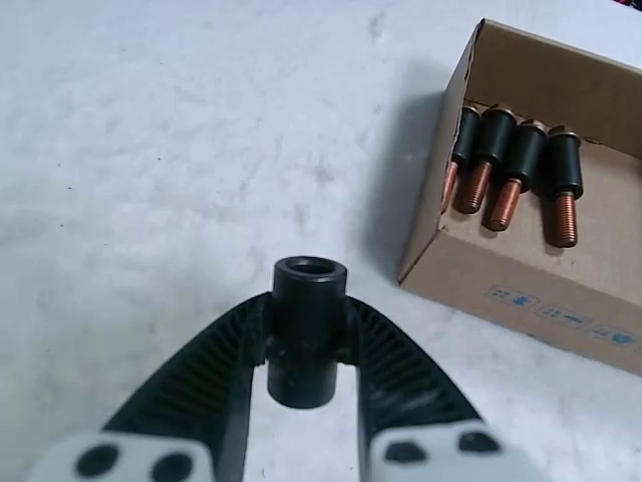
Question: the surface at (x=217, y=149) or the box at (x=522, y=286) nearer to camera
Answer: the box at (x=522, y=286)

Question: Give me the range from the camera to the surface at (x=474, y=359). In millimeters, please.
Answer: 200mm

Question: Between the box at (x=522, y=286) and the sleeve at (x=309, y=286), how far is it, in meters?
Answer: 0.101m

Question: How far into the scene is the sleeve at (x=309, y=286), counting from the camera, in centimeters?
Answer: 12.1cm

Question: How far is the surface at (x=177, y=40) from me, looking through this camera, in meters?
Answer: 0.280m

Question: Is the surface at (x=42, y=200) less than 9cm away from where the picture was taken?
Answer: no

